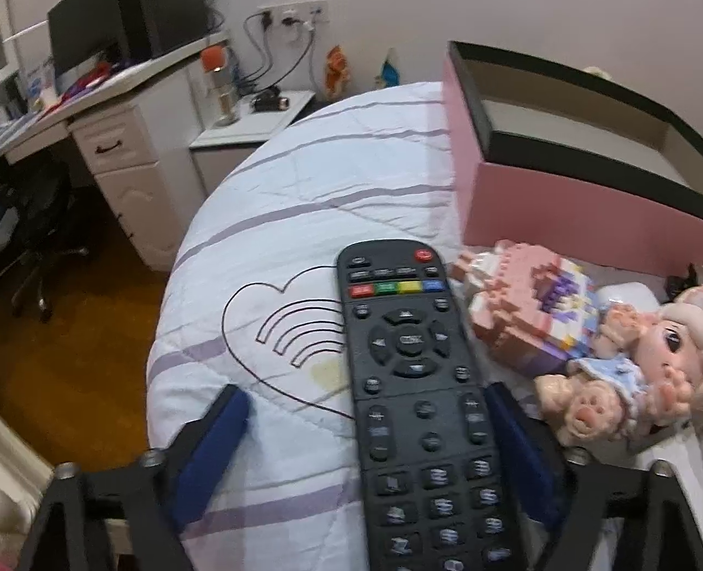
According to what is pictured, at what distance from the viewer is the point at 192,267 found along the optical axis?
0.150m

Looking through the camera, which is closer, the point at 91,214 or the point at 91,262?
the point at 91,262

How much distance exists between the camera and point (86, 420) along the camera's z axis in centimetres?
77.7

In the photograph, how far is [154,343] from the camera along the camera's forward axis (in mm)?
131

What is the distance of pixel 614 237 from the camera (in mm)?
126

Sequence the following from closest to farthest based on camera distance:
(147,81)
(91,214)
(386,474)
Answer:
(386,474)
(147,81)
(91,214)

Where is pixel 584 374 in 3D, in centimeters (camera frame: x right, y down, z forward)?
(7.1, 2.7, 8.2)

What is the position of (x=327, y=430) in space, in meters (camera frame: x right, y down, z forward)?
(-0.008, 0.046, 0.100)

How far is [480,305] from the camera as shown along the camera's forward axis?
0.108 meters

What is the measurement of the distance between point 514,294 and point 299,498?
0.096 meters

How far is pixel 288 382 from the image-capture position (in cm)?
11.1

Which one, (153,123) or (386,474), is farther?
(153,123)

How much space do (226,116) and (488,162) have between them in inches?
39.46

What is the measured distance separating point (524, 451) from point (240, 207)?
0.171 metres

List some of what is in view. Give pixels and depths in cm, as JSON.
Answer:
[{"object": "black remote control", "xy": [424, 430], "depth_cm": 9.1}]

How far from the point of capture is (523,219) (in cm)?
13.4

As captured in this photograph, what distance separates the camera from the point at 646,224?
11.4cm

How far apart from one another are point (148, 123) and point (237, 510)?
0.906 m
